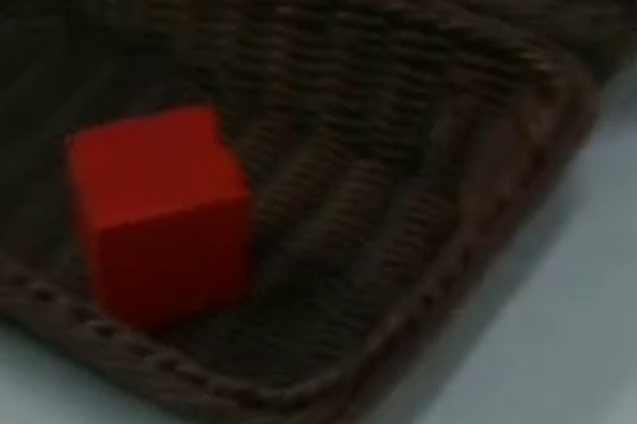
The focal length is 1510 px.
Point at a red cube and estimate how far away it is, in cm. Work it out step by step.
Position in the image: (154, 209)
Opposite edges: (138, 118), (187, 315)
Size in the image = √((187 - 138)² + (315 - 118)²) = 203 px
Physical size ≈ 6.8 cm
Depth = focal length · physical size / size in the image = 1510 · 6.8 / 203 = 50.6 cm
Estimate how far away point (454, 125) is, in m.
0.538
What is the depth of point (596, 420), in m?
0.492
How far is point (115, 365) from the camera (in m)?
0.447
